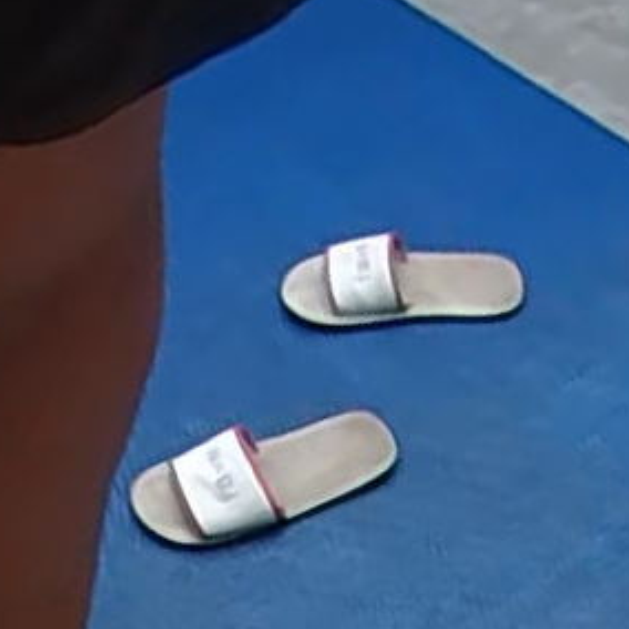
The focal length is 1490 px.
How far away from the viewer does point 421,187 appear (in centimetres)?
167.4

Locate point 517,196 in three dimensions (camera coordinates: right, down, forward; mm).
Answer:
(228, -133, 1677)

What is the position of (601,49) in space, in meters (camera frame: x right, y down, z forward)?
(0.352, -0.324, 1.837)

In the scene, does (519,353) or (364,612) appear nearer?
(364,612)

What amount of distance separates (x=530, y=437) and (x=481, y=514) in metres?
0.111

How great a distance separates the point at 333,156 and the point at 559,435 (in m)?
0.411

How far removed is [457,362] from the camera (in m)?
1.565

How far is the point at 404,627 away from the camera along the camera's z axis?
1.333m

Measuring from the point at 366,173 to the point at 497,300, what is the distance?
207 millimetres

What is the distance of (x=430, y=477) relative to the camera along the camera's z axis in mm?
1462

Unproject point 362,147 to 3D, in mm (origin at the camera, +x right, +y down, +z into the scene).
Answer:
(54, -187, 1686)

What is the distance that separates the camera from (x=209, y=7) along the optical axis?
37.7 centimetres

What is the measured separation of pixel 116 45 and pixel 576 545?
1.131 metres

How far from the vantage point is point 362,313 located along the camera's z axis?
1586 millimetres

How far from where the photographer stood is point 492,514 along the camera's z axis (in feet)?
4.717

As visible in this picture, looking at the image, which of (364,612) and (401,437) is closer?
(364,612)

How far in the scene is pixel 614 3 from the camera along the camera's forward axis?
1.908 meters

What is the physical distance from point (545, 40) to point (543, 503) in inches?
26.27

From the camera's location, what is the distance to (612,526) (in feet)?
4.669

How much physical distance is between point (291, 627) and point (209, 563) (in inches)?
3.96
